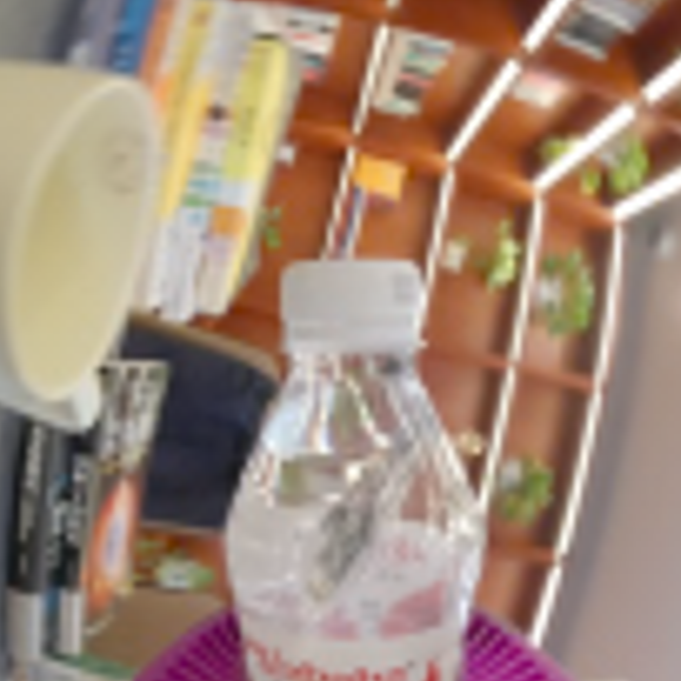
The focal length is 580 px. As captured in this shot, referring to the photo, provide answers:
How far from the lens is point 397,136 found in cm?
245.3

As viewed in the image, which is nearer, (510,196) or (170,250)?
(170,250)

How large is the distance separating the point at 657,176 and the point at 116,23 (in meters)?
2.554

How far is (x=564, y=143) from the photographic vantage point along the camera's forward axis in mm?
2098

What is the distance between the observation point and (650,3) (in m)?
1.246

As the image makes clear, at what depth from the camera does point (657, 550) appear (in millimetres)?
1957

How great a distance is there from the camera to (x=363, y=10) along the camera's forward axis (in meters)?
1.508

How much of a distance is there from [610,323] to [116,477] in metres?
2.499

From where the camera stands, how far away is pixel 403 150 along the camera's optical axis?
2.419m

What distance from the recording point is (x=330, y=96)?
244.6 centimetres

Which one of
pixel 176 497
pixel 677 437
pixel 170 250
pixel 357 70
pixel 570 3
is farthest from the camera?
pixel 357 70

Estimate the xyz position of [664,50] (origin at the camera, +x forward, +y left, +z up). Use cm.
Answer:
(150.9, -104.4, 96.0)

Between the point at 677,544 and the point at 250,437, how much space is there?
5.781 ft

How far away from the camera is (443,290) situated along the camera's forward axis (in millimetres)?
2551

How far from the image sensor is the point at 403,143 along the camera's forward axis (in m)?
2.430

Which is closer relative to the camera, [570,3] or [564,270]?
[570,3]

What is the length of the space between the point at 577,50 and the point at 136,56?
1731mm

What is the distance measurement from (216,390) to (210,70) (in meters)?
0.735

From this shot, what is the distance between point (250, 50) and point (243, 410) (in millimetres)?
757

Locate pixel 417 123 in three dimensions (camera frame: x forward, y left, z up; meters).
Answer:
(2.506, -0.343, 0.985)

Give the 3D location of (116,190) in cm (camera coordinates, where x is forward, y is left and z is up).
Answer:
(17.2, 7.1, 4.8)

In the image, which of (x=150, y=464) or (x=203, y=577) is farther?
(x=203, y=577)

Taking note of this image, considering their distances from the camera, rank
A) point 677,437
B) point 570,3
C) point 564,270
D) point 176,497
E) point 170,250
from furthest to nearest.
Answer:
point 564,270 → point 677,437 → point 570,3 → point 176,497 → point 170,250
